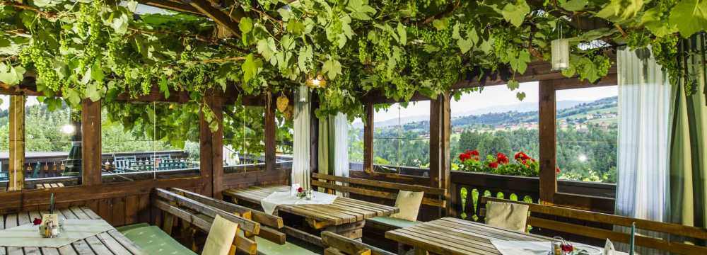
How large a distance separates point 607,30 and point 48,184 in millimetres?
5635

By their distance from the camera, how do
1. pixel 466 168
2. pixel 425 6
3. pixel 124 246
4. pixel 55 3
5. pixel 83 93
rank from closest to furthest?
pixel 425 6 < pixel 55 3 < pixel 124 246 < pixel 83 93 < pixel 466 168

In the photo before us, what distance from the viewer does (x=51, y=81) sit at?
2834 millimetres

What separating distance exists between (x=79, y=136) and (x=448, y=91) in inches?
174

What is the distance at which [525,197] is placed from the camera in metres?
4.16

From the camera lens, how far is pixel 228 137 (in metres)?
5.61

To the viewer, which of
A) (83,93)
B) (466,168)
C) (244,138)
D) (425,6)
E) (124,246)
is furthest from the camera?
(244,138)

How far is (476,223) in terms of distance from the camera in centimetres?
331

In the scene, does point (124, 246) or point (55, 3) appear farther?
point (124, 246)

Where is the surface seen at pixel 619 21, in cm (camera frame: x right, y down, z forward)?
(174, -69, 248)

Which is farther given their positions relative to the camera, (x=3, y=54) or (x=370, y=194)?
(x=370, y=194)

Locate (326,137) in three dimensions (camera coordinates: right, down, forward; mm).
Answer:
(-428, 165, 6148)

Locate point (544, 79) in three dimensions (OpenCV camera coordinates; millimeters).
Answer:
(1991, -497, 3967)

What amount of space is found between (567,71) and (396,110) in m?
2.56

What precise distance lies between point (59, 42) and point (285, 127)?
3.72 m

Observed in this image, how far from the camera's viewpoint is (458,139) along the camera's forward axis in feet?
16.8

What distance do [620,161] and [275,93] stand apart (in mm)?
4575

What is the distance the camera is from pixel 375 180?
556 centimetres

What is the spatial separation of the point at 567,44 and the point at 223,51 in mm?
2943

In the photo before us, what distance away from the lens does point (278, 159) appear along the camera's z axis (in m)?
6.15

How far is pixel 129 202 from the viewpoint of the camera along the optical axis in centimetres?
469

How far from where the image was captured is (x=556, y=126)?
3959mm

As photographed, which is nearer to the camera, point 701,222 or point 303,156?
point 701,222
